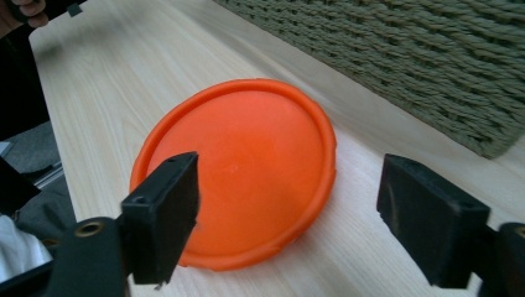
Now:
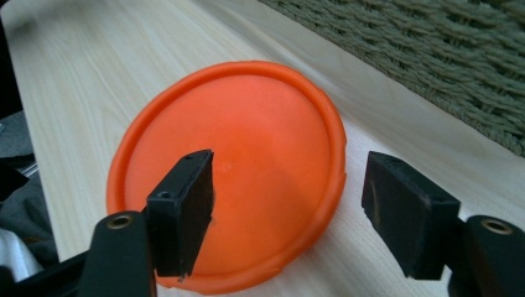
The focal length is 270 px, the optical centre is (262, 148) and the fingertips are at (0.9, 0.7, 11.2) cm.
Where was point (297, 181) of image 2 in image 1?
[294, 179]
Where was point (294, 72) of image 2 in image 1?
[292, 88]
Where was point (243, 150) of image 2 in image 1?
[248, 154]
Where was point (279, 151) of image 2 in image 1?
[279, 154]
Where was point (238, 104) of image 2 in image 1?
[244, 115]
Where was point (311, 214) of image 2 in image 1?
[304, 206]
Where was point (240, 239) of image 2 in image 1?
[245, 227]
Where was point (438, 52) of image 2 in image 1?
[411, 71]
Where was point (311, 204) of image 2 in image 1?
[305, 197]
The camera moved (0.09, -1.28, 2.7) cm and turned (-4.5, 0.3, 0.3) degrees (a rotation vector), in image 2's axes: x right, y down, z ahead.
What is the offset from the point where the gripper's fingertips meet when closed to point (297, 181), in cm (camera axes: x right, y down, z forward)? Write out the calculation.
Same point in image 1: (294, 179)
Lens distortion: small
Without the rotation = (294, 179) rotated by (4.5, -0.3, -0.3) degrees = (292, 157)
Disparity in y = 157 - 181 = -24 px
Pixels from centre = 157 - 148 = 9 px
Depth = (focal length * move down - pixels from centre * move ahead) / disparity = (270 * (-1.28) - 9 * 2.7) / (-24) = (-345.6 - 24.3) / (-24) = -369.9 / (-24) = 15.4 cm
Right of the camera = (x - centre x) * depth / focal length = (297 - 262) * 15.4 / 270 = 2.0 cm
Down from the camera = (y - centre y) * depth / focal length = (181 - 148) * 15.4 / 270 = 1.9 cm
From the fingertips = (right, down, depth) - fingertips = (2.0, 1.9, 15.4) - (0.9, 0.7, 11.2) = (1.1, 1.2, 4.2) cm
Between the fingers? no
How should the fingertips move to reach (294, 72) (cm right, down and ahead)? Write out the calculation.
Same point in image 1: (292, 88)
Lens distortion: small
Without the rotation = (292, 88) rotated by (4.5, -0.3, -0.3) degrees = (291, 65)
Disparity in y = 65 - 72 = -7 px, too small to triangulate
Depth by eye ~ 17.5 cm
Right of the camera = (x - centre x) * depth / focal length = (294 - 262) * 17.5 / 270 = 2.1 cm
Down from the camera = (y - centre y) * depth / focal length = (72 - 148) * 17.5 / 270 = -4.9 cm
From the fingertips = (right, down, depth) - fingertips = (2.1, -4.9, 17.5) - (0.9, 0.7, 11.2) = (1.2, -5.6, 6.3) cm
Between the fingers? no
